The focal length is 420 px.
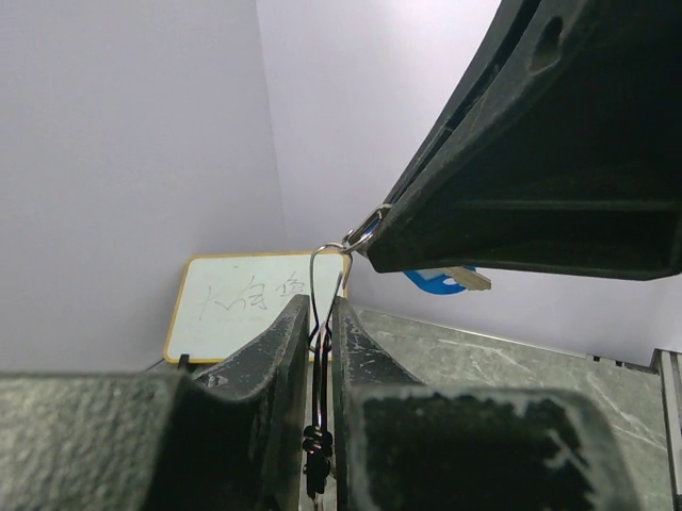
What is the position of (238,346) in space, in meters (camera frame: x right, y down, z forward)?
(-0.165, 0.143, 0.678)

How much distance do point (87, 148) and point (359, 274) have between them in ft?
1.761

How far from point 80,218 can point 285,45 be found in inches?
19.00

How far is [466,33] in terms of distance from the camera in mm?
620

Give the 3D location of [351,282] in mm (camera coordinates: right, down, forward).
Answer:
(24, 53, 909)

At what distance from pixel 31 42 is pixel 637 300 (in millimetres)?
909

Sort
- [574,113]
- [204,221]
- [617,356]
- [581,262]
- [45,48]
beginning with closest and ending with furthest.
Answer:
[574,113] → [581,262] → [45,48] → [617,356] → [204,221]

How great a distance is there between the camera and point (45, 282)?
0.575 meters

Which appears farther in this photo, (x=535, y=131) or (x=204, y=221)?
(x=204, y=221)

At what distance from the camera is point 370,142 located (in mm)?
769

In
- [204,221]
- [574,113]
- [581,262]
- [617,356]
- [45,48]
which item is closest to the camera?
[574,113]

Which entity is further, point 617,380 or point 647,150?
point 617,380

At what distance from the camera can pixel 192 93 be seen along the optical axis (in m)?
0.713

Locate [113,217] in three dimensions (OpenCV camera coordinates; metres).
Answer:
(-0.350, -0.063, 0.641)

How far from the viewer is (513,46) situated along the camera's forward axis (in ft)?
0.307

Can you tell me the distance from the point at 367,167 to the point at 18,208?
545 mm

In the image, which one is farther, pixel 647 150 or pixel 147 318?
pixel 147 318

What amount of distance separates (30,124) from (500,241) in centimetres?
62.9

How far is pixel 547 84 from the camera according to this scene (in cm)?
7.7

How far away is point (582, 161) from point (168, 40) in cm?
73.4

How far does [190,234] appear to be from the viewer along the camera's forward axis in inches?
29.94

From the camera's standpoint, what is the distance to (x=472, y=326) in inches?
31.01

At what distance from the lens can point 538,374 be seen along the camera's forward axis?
0.611 metres
